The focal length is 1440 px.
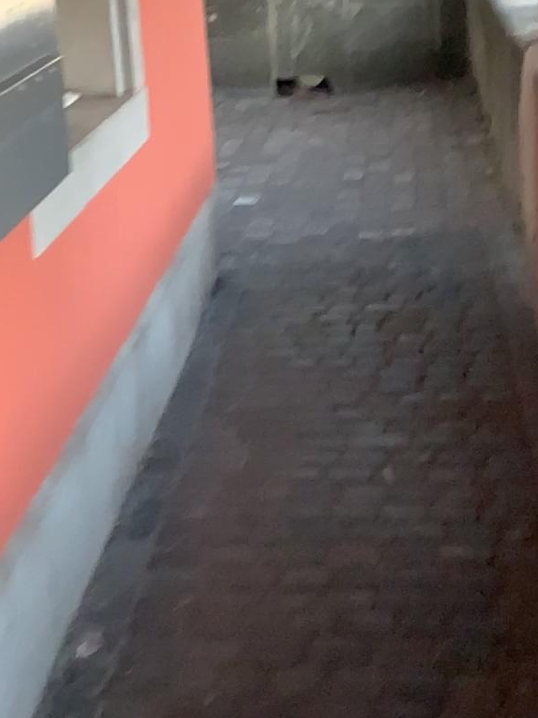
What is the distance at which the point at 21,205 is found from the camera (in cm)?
227

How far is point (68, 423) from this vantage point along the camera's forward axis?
2.89m

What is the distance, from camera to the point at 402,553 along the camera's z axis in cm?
289

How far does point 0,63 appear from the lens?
7.09 feet

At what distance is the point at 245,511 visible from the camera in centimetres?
312

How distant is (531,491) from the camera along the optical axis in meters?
3.12

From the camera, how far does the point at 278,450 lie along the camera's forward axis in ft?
11.2
